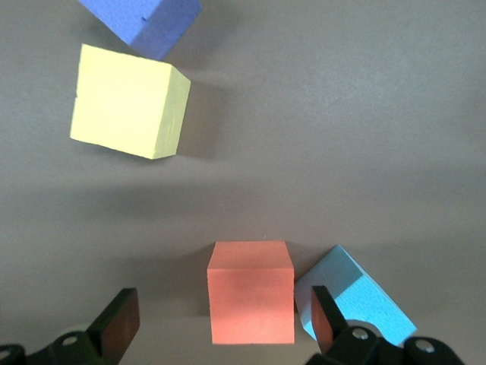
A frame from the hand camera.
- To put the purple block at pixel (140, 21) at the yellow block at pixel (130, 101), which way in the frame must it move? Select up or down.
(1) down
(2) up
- 1
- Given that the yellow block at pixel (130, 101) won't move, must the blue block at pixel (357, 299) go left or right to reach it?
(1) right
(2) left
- 2
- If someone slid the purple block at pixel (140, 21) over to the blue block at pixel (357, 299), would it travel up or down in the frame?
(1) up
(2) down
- 2
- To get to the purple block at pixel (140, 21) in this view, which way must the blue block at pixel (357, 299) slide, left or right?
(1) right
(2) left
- 2
